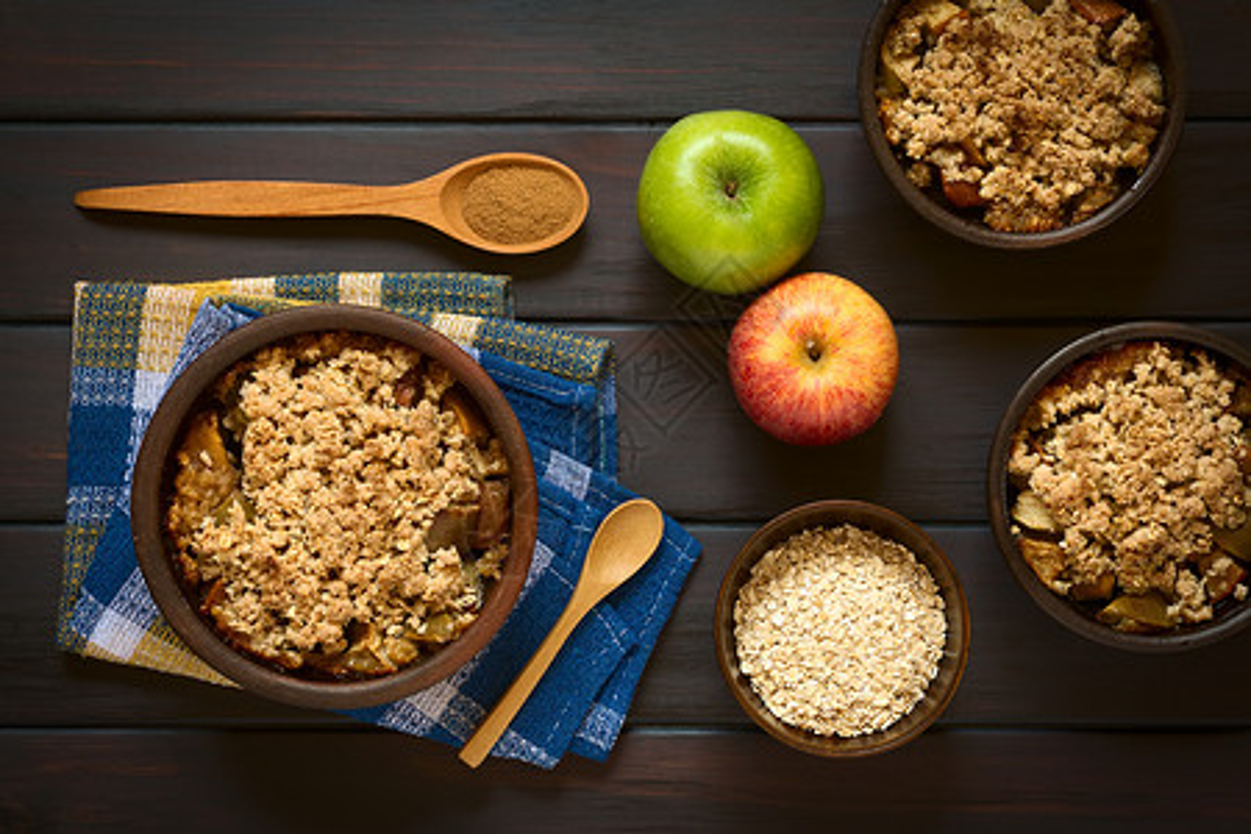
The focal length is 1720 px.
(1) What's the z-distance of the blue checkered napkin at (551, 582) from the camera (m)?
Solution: 0.774 metres
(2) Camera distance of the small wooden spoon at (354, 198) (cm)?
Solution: 78.1 centimetres
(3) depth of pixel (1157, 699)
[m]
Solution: 0.793 metres
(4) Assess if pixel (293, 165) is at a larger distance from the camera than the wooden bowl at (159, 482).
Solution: Yes
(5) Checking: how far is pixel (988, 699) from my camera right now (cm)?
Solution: 79.2 centimetres
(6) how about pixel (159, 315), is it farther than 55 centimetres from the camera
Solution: Yes
